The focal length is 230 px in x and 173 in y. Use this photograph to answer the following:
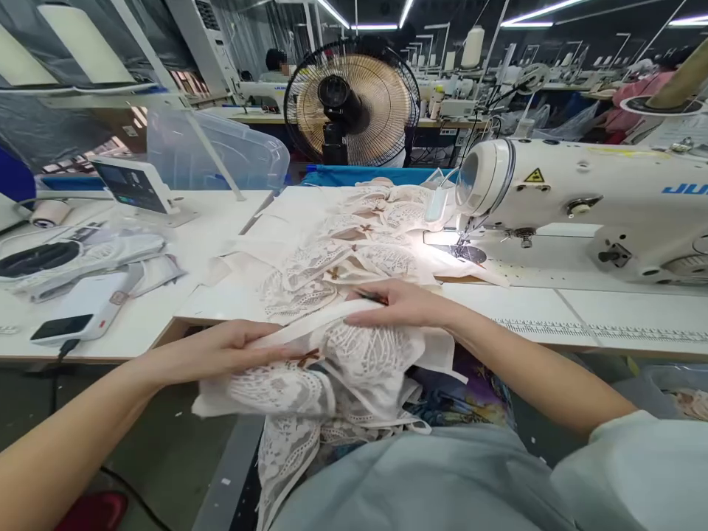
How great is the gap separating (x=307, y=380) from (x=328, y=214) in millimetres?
441

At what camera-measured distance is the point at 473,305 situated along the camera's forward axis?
0.351m

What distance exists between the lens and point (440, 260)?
0.416 meters

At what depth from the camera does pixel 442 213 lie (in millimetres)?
339

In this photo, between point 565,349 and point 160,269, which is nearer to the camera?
point 565,349

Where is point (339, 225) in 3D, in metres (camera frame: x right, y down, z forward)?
(-0.026, -0.107, 0.470)

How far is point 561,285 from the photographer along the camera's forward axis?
0.369 metres

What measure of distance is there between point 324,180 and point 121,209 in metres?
0.569

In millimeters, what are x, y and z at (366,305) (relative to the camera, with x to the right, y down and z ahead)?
(14, 59, 255)

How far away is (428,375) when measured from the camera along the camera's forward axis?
0.493 meters

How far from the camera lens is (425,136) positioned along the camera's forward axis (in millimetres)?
1632

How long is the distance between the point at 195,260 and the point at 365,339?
403 millimetres

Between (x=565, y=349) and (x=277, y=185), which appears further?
(x=277, y=185)

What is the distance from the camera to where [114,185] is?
56.6 cm

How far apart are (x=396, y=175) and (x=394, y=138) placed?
209 millimetres

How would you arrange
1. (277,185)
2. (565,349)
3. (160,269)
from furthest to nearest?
(277,185), (160,269), (565,349)

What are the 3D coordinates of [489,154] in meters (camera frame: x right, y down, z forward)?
(0.149, -0.161, 0.244)

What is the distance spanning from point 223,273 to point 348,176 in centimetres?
64.0

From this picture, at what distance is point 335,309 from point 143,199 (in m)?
0.590

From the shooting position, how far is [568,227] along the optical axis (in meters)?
0.421

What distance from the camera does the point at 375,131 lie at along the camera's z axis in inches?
33.77

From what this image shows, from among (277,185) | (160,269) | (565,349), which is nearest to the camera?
(565,349)
